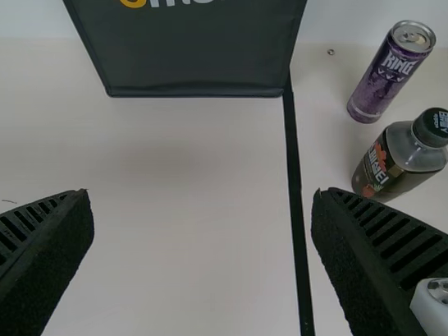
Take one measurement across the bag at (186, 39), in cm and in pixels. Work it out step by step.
Physical size: about 28.5 cm
Edges: (81, 39), (295, 39)
Size in pixels = 295 - 81 = 214 px
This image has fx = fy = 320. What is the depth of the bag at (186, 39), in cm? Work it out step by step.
Distance from the camera = focal length * physical size / size in pixels = 320 * 28.5 / 214 = 42.6 cm
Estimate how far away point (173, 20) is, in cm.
38.7
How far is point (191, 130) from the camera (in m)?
0.51
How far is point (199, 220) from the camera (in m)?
0.45
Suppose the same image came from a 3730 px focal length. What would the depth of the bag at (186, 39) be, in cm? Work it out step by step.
Distance from the camera = focal length * physical size / size in pixels = 3730 * 28.5 / 214 = 496.8 cm
